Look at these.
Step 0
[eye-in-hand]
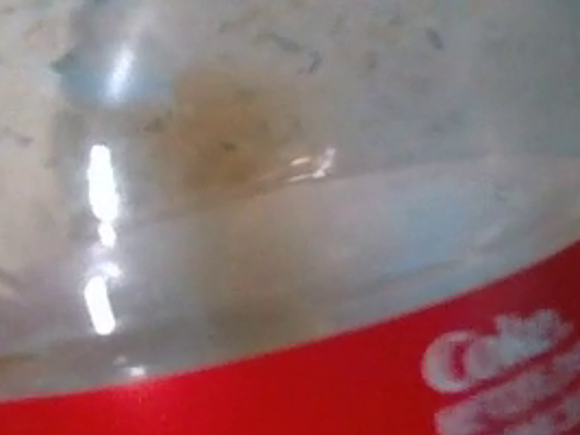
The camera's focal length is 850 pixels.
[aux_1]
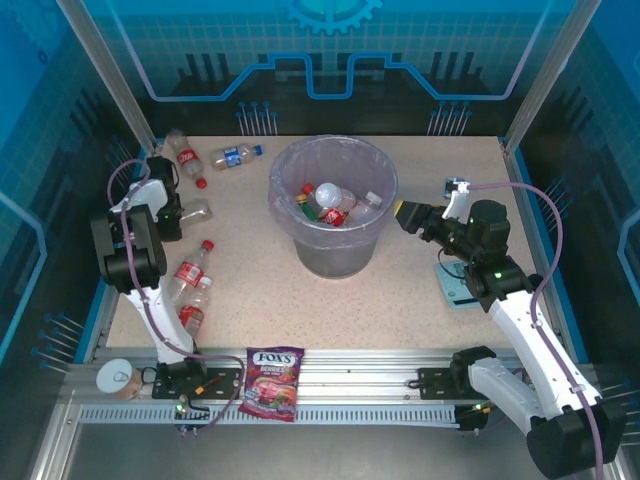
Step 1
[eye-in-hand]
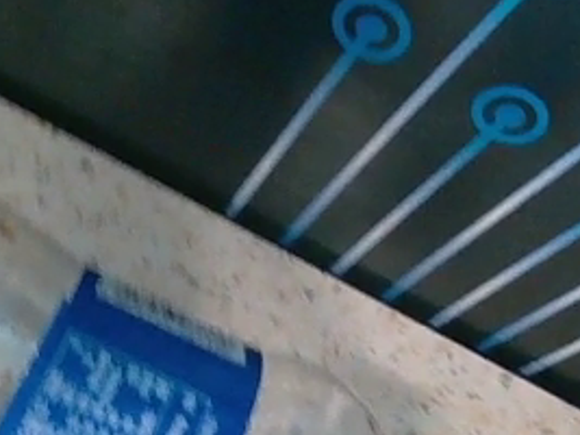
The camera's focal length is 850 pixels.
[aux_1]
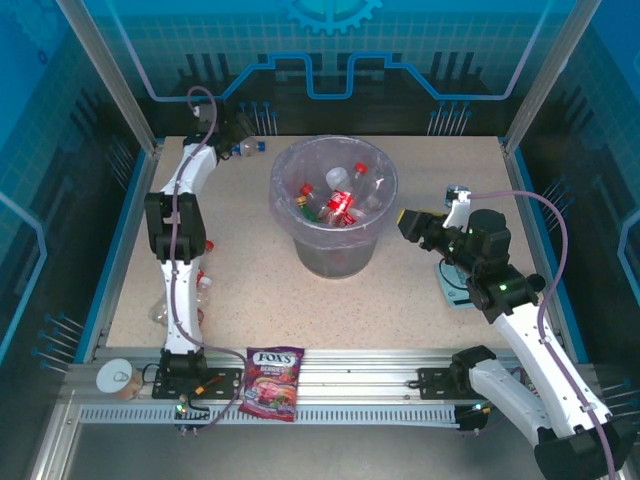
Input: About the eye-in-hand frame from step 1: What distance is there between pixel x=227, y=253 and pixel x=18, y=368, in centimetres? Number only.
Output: 9.8
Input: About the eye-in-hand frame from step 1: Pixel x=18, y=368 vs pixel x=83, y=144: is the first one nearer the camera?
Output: Yep
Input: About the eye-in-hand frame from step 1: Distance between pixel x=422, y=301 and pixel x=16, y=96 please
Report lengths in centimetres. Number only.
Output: 13.0
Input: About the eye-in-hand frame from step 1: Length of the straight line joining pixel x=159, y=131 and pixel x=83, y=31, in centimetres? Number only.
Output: 3.4
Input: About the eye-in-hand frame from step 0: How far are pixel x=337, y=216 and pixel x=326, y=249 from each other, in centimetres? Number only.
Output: 0.4
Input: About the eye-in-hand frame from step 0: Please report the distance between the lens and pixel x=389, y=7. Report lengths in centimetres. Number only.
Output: 10.6
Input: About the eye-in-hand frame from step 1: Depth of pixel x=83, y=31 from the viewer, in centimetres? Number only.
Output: 21.2
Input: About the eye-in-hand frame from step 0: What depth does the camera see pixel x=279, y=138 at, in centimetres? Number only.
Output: 10.3
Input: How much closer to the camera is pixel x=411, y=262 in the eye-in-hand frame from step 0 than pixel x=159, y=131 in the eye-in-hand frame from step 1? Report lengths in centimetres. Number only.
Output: 13.2
